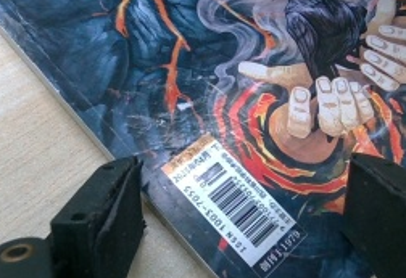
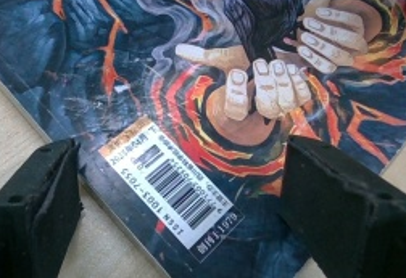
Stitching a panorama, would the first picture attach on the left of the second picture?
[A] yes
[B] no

[A] yes

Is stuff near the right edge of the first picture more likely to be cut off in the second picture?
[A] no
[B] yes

[A] no

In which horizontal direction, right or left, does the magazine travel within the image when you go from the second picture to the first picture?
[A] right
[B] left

[A] right

